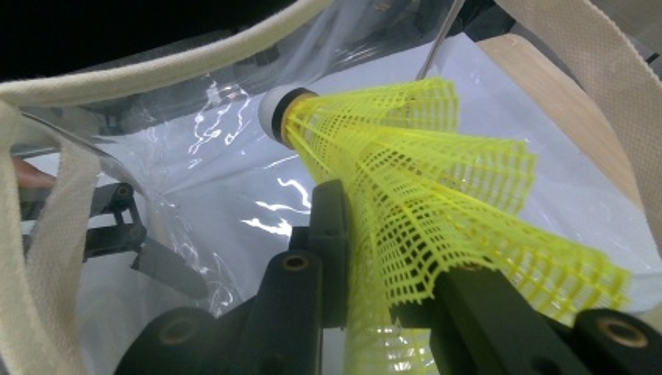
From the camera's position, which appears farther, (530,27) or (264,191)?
(264,191)

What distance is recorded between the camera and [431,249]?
2.82 inches

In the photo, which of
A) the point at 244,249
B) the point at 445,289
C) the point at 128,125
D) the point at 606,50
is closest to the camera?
the point at 445,289

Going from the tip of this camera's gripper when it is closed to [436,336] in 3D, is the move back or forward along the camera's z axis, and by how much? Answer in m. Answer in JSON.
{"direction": "back", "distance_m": 0.043}

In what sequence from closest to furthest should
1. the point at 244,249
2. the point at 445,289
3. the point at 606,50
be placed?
the point at 445,289, the point at 606,50, the point at 244,249

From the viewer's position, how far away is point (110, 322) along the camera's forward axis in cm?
23.3

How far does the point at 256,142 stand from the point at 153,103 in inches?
4.48

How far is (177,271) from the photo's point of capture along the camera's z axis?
17.8 centimetres

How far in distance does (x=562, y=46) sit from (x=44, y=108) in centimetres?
21.5

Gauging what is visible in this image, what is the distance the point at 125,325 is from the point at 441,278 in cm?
24.5

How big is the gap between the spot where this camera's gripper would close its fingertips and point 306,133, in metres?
0.04

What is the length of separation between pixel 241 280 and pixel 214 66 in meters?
0.18

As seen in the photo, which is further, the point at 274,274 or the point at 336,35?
the point at 336,35

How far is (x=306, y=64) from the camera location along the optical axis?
37.3 centimetres

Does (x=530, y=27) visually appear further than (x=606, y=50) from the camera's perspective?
Yes

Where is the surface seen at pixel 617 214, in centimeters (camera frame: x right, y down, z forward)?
(25.7, 2.5, 30.1)

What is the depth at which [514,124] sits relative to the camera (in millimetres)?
345

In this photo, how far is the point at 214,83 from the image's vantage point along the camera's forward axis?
1.146ft

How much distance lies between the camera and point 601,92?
157 mm

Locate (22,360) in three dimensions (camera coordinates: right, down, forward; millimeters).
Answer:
(-70, 40, 77)

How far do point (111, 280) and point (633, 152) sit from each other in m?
0.32

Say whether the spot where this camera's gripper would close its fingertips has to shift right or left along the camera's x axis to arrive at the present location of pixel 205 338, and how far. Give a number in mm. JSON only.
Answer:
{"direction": "left", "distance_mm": 29}

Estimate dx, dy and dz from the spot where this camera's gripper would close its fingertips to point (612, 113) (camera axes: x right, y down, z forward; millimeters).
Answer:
(120, -40, 42)

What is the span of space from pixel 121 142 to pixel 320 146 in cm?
26.4

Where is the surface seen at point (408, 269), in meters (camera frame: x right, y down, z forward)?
(0.017, 0.018, 0.074)

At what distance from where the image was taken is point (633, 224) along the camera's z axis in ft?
0.97

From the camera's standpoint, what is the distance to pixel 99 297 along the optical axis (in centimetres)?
24.1
